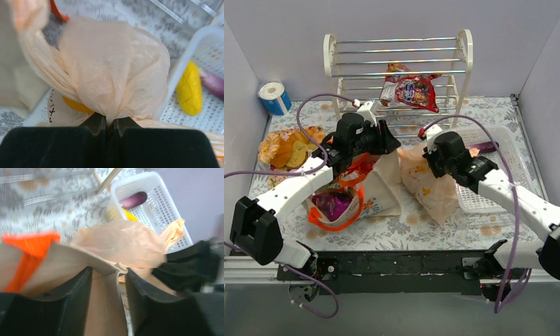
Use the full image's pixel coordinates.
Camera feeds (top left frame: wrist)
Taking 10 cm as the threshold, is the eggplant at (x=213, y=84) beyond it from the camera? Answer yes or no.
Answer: yes
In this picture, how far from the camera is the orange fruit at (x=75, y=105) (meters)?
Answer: Looks like 0.136 m.
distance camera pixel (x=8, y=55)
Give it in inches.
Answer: 10.8 in from the camera.
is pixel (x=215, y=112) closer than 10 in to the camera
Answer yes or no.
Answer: no
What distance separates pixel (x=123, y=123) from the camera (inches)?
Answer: Maybe 3.3 in.
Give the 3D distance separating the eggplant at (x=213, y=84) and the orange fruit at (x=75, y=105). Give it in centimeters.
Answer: It comes to 29.3 cm.
